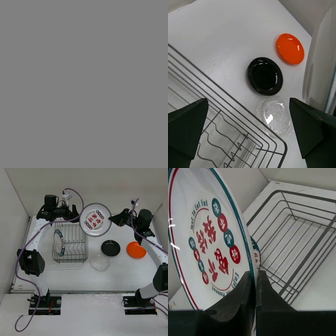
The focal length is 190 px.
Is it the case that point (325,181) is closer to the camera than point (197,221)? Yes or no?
No

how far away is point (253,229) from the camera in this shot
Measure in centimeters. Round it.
73 cm

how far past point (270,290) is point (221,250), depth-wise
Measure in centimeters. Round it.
10 cm

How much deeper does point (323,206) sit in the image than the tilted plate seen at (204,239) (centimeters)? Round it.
35 cm

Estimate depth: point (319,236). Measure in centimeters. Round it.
53 cm

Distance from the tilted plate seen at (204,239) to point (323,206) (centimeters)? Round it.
46 cm

